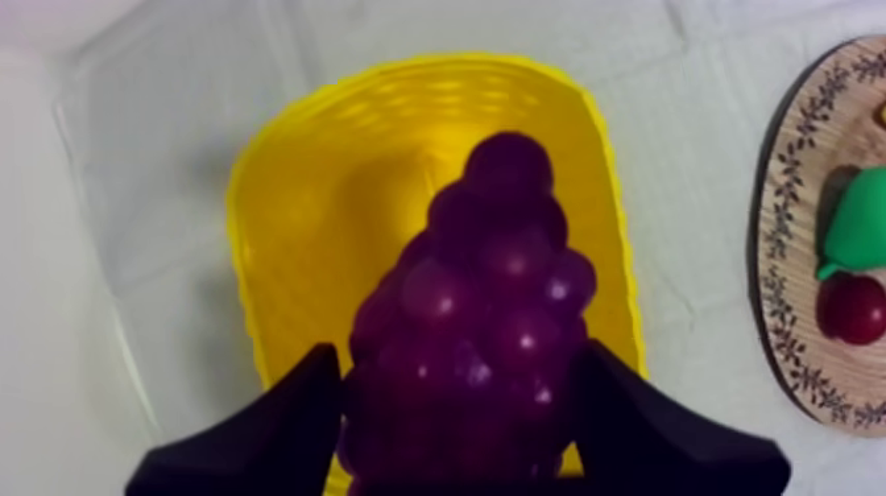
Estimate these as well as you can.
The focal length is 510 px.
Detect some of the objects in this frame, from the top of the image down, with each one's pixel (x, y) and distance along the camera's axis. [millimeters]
1. wooden plate: [829, 125]; 282 mm
2. yellow plastic basket: [326, 198]; 332 mm
3. green toy pear: [855, 240]; 261 mm
4. red toy cherry: [851, 308]; 266 mm

